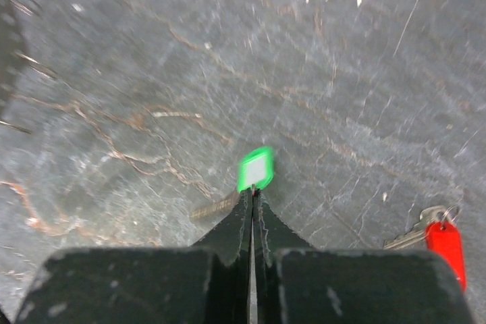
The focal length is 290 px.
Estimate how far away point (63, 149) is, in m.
0.198
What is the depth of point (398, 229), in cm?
19.6
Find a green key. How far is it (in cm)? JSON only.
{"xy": [256, 163], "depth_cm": 16.6}
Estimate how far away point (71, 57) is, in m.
0.213
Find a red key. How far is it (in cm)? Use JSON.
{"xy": [441, 232], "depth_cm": 19.2}
